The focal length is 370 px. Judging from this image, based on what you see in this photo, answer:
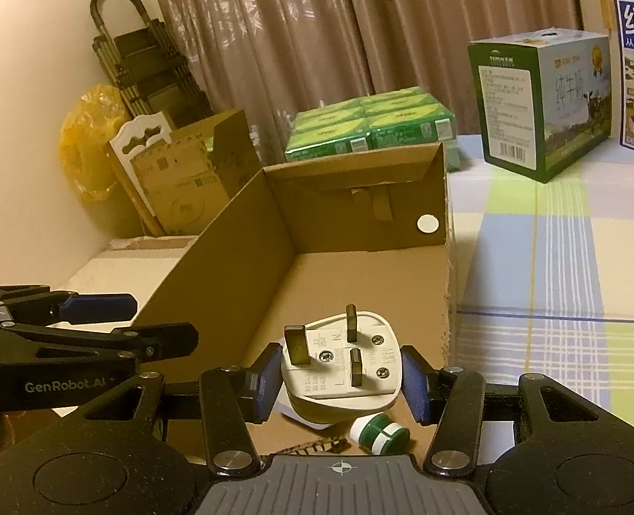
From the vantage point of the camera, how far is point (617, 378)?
0.215 metres

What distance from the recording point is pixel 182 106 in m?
1.761

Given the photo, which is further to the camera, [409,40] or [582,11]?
[409,40]

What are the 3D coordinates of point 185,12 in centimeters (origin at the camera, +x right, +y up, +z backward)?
(-71.5, 128.1, -154.6)

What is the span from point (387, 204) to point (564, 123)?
1.037 feet

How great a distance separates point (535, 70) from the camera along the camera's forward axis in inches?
14.56

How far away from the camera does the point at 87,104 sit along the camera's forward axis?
4.084 feet

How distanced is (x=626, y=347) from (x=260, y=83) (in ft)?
5.800

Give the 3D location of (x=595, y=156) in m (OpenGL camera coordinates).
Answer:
(0.462, 0.173, -0.475)

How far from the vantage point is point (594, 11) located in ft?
2.318

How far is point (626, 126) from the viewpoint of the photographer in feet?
1.473

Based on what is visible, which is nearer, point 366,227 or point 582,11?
point 366,227

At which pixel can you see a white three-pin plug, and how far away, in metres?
(342,362), 0.129 metres

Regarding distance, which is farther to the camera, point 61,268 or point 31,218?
point 61,268

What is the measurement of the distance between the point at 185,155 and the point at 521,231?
105.8 centimetres

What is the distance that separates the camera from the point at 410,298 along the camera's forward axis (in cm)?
36.8

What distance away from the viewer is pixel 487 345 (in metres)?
0.296

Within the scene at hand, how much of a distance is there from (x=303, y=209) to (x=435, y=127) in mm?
247
